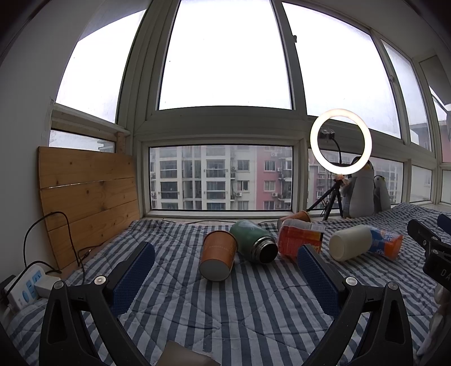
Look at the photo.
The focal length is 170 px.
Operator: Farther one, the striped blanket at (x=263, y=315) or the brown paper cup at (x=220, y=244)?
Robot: the brown paper cup
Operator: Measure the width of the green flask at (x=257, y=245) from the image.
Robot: 7.1 centimetres
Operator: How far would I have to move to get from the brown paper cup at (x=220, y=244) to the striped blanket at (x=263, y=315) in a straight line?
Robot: 15.2 centimetres
